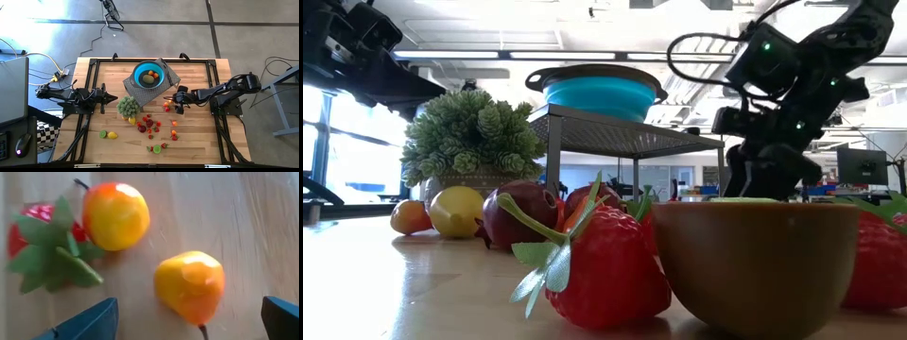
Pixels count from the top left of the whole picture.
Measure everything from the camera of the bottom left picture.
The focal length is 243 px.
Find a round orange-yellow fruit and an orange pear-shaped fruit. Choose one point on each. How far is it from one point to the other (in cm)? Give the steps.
Round orange-yellow fruit: pixel (115, 214), depth ≈ 10.4 cm
Orange pear-shaped fruit: pixel (188, 285), depth ≈ 9.9 cm
Offset in the image plane ≈ 4.3 cm
Depth offset = 10.4 − 9.9 = 0.5 cm
Straight-line distance = √(offset in the image plane² + depth offset²) = √(4.3² + 0.5²) = 4.3 cm
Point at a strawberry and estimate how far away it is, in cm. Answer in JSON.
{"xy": [40, 245], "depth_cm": 9.7}
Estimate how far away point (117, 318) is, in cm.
10.9
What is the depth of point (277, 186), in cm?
15.0
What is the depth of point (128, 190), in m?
0.11
